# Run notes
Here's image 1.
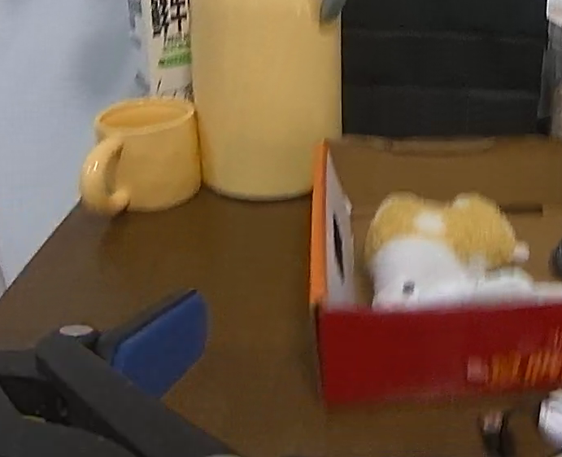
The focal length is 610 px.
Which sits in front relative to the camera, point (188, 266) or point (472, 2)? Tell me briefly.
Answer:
Point (188, 266).
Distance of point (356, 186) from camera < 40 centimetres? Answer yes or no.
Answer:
no
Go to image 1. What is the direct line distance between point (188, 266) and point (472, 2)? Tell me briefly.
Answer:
Close to 39.6 centimetres.
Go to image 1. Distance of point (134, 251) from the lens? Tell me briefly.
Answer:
About 48.3 centimetres.
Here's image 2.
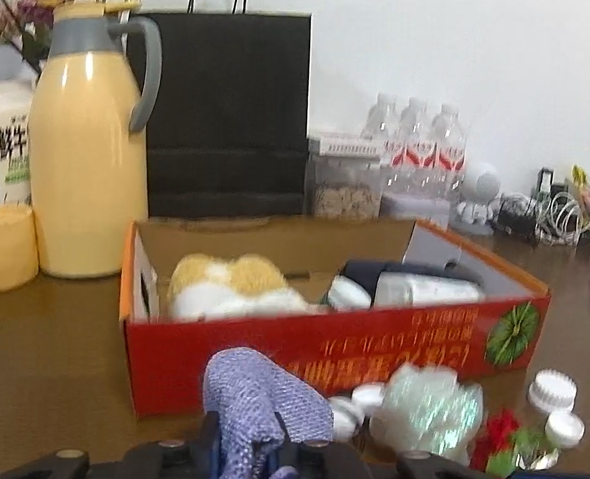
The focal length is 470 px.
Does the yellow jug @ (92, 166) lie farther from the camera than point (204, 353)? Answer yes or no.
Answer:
yes
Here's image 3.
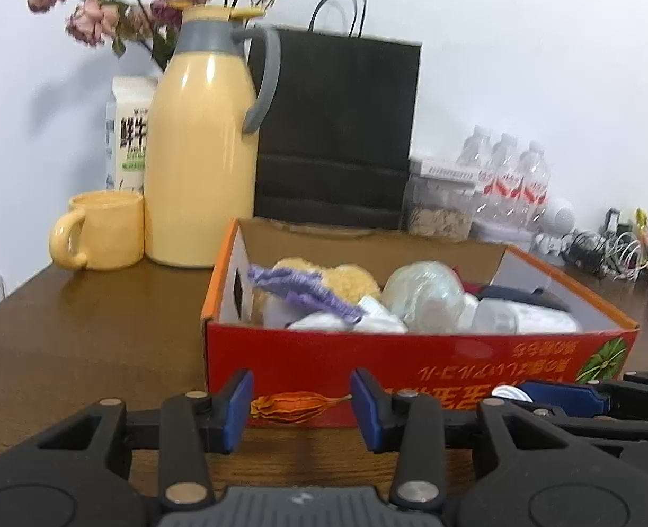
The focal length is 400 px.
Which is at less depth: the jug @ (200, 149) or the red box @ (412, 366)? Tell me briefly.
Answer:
It looks like the red box is nearer.
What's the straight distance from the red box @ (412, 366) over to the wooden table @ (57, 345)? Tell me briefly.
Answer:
Roughly 26.3 centimetres in a straight line.
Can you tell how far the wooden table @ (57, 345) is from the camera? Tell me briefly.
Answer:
The wooden table @ (57, 345) sits about 25.7 centimetres away.
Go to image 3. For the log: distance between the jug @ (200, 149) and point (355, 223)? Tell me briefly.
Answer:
~27.1 centimetres
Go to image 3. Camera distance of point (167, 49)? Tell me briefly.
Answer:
I'd estimate 48.2 centimetres.
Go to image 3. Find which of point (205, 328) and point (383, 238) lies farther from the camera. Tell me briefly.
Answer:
Point (383, 238) lies farther out.
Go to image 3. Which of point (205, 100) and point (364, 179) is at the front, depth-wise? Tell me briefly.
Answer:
It's point (205, 100).
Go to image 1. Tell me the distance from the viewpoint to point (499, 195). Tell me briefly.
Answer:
The depth is 49.1 centimetres.
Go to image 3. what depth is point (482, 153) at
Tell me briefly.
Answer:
Somewhere near 67.2 centimetres.
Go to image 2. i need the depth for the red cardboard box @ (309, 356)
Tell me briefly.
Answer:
Roughly 28.0 centimetres.
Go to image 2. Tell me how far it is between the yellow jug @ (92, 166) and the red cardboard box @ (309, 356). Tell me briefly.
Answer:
That's roughly 32.0 centimetres.
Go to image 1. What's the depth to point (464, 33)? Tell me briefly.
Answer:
Close to 59.8 centimetres.
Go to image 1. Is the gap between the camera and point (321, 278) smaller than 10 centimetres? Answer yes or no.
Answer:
no
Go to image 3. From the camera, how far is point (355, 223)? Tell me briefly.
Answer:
I'd say 59.6 centimetres.
